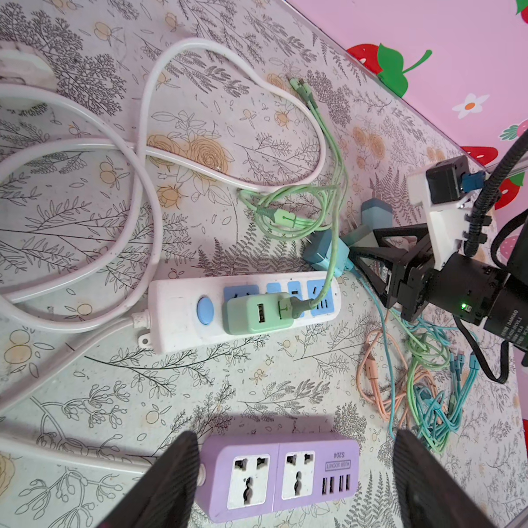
Q: Compute the lateral displacement of the white power strip seen at <185, 301> from the center of the fingertips.
1) right by 86 mm 2) left by 86 mm
A: 2
Q: distance from fingertips to the mint green plug seen at <253, 312>?
1) 59 mm 2) 118 mm
A: 2
Q: How far ahead of the fingertips, along the gripper's axis, is the white power strip seen at <185, 301>?
1) 127 mm 2) 236 mm 3) 69 mm 4) 37 mm
A: 1
